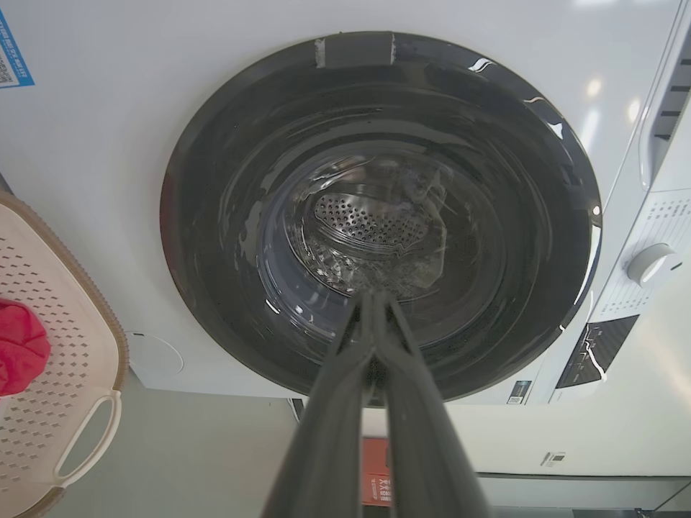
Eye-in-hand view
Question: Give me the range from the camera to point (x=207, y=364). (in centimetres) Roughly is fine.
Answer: 62

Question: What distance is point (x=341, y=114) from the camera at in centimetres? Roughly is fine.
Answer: 34

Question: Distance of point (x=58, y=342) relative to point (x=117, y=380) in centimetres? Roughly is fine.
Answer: 9

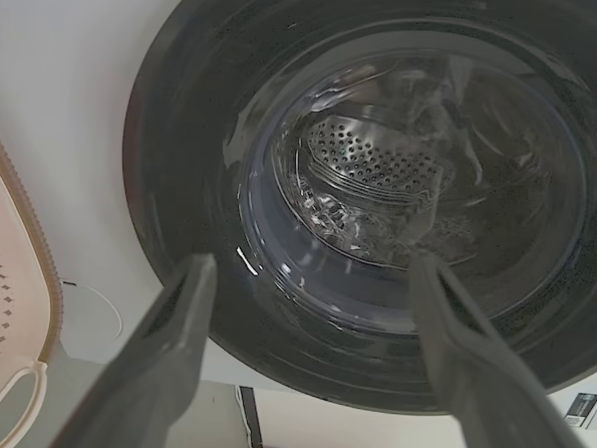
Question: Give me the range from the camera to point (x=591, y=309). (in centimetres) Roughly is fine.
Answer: 45

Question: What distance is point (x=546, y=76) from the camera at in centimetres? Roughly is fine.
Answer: 36

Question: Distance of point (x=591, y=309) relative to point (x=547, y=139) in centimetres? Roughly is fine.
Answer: 18

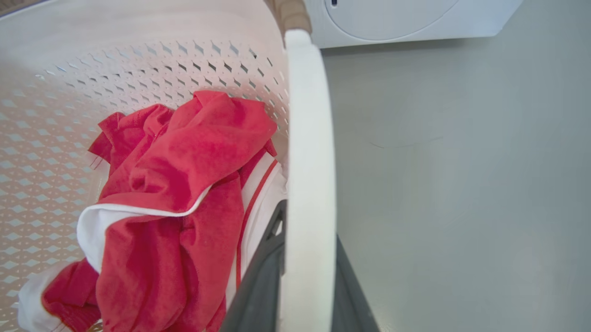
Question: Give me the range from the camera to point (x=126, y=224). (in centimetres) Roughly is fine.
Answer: 13

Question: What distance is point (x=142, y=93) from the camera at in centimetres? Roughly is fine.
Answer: 19

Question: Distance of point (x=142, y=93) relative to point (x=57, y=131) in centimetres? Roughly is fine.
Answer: 10

